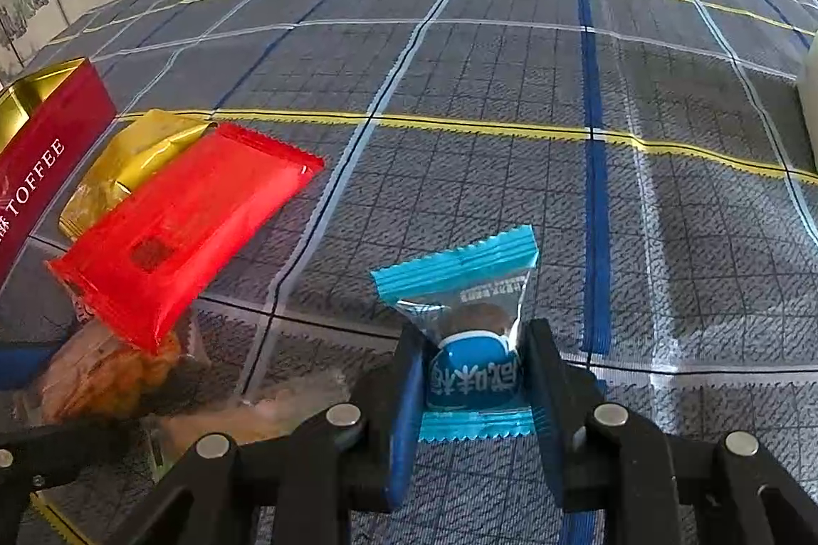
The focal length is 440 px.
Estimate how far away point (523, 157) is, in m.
0.181
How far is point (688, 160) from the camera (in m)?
0.178
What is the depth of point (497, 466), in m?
0.104
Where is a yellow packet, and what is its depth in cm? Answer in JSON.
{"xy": [156, 136], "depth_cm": 17.7}
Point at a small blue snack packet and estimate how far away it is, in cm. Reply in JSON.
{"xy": [460, 297], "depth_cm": 10.9}
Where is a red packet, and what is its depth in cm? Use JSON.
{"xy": [140, 265], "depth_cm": 11.3}
